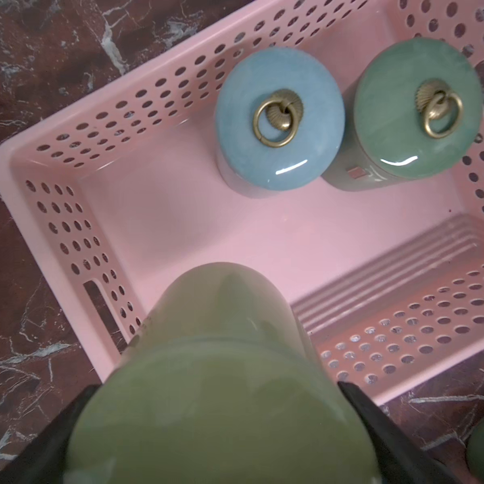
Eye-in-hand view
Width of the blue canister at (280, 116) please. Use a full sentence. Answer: The breadth of the blue canister at (280, 116) is about 7.8 cm.
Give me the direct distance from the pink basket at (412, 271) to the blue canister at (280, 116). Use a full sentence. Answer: A string stretched from the pink basket at (412, 271) to the blue canister at (280, 116) would measure 20.8 cm.
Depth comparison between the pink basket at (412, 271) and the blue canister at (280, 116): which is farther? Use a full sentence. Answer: As for the pink basket at (412, 271) and the blue canister at (280, 116), the farther away is the pink basket.
